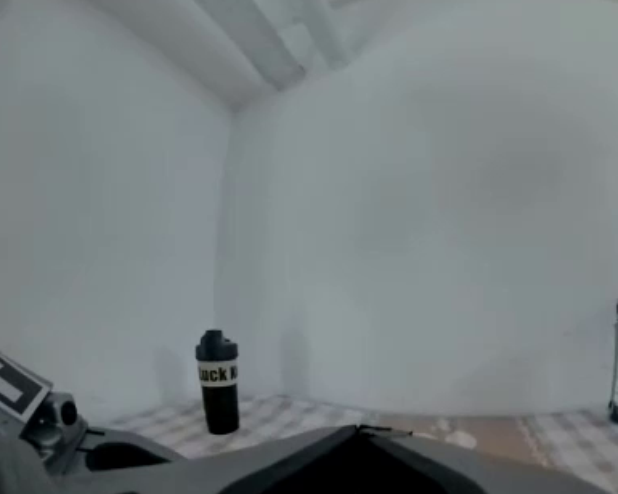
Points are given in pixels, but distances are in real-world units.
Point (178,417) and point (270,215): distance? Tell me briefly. Approximately 24.1 inches.
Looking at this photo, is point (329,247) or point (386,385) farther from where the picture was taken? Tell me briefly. Point (329,247), I'd say.
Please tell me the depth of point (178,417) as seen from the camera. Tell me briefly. 18.6 inches.
